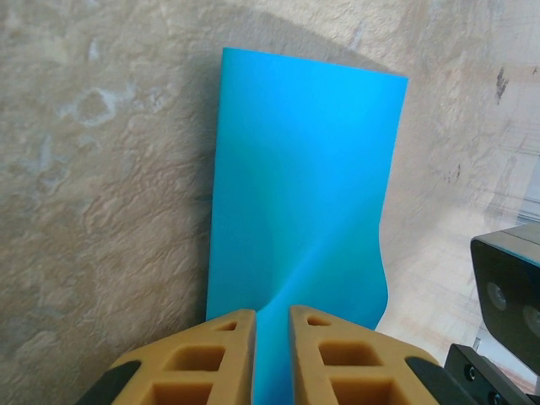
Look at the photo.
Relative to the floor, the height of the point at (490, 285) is 5 centimeters.
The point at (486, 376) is 6 centimeters above the floor.
